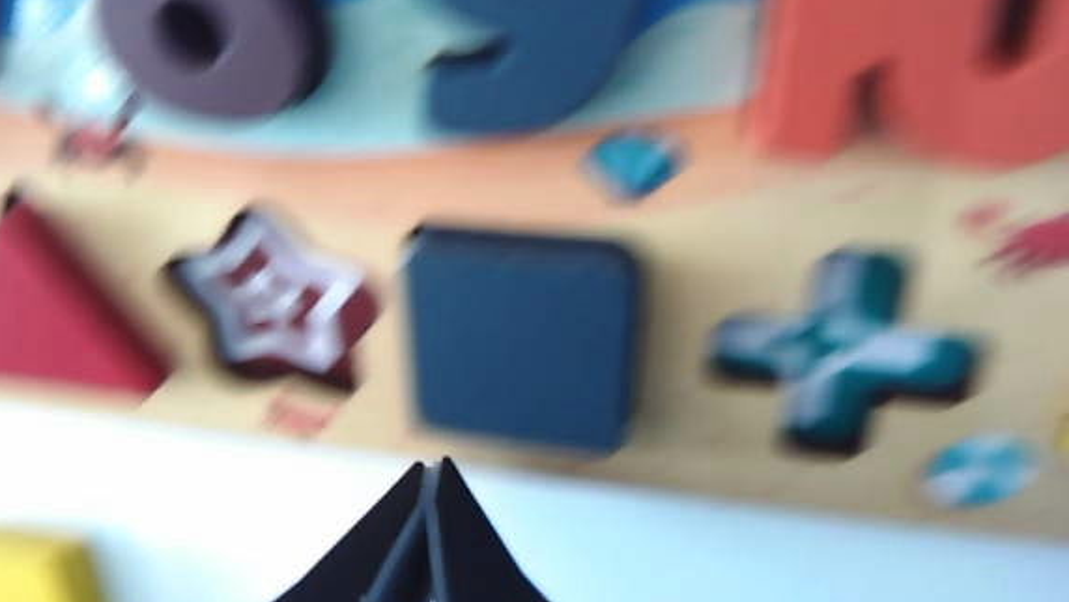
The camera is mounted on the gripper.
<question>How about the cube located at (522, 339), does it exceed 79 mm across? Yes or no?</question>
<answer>No</answer>
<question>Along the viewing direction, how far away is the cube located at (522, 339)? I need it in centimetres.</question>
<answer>Roughly 12.6 cm</answer>
